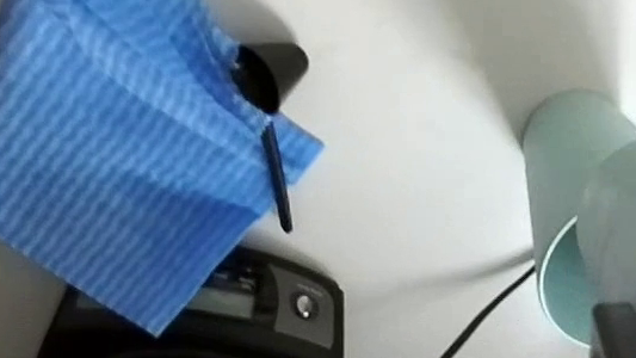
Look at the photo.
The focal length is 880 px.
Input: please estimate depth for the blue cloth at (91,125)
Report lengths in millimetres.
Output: 451 millimetres.
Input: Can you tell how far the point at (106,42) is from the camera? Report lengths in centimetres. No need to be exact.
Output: 42 centimetres.
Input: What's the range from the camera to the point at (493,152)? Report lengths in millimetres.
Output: 469 millimetres.
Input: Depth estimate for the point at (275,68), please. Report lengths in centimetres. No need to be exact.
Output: 41 centimetres.
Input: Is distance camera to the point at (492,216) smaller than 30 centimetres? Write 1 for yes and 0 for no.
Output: 0
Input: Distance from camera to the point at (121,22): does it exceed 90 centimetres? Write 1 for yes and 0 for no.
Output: 0
